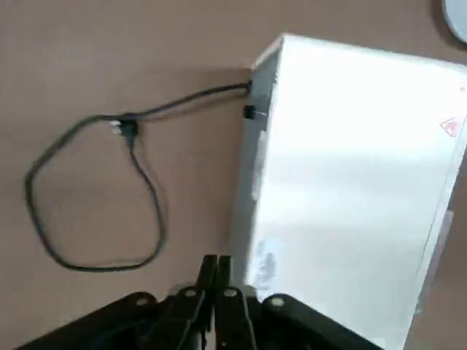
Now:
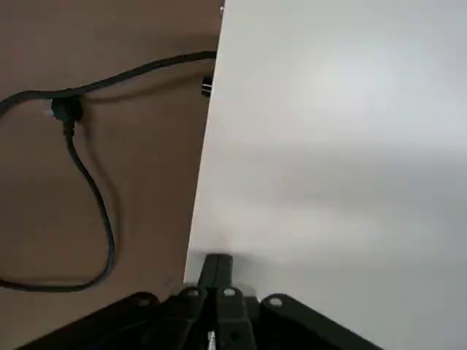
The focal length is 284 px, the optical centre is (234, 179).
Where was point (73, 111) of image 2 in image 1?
[133, 129]
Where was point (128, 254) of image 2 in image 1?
[173, 238]
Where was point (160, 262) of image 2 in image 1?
[199, 243]
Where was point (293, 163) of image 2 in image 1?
[316, 162]
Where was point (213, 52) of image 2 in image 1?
[244, 84]
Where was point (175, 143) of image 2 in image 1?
[210, 150]
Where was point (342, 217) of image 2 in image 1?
[343, 191]
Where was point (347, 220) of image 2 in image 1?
[346, 192]
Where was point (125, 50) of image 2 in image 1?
[172, 82]
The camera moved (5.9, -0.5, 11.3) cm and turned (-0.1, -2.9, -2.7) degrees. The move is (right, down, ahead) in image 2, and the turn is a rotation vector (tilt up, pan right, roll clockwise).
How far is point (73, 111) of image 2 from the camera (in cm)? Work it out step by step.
Same point in image 1: (133, 129)
Lens distortion: small
Without the rotation = (133, 129) rotated by (0.1, 2.9, 2.7) degrees = (151, 125)
Shift in x = 151 - 73 = 78 px
Pixels from centre = 151 - 234 = -83 px
Depth = (focal length · move right - pixels from centre · move ahead) / shift = (284 · 5.9 - (-83) · 11.3) / 78 = (1675.6 - (-937.9)) / 78 = 2613.5 / 78 = 33.5 cm
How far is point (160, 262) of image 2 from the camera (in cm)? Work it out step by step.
Same point in image 1: (199, 243)
Lens distortion: small
Without the rotation = (199, 243) rotated by (0.1, 2.9, 2.7) degrees = (211, 241)
Shift in x = 211 - 160 = 51 px
Pixels from centre = 211 - 234 = -23 px
Depth = (focal length · move right - pixels from centre · move ahead) / shift = (284 · 5.9 - (-23) · 11.3) / 51 = (1675.6 - (-259.9)) / 51 = 1935.5 / 51 = 38.0 cm
